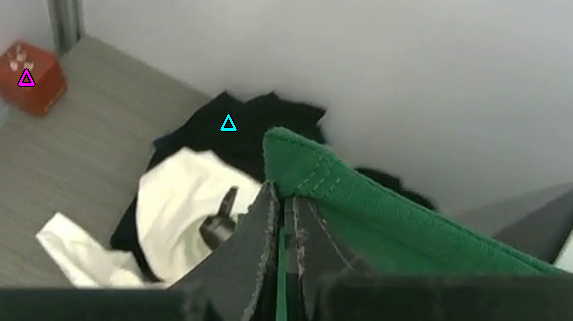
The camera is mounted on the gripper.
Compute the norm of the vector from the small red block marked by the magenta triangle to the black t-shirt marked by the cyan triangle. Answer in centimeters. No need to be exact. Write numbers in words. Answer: Twenty-three centimetres
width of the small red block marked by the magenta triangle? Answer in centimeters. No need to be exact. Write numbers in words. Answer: Eight centimetres
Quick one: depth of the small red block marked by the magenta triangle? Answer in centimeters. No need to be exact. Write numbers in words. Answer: Sixty centimetres
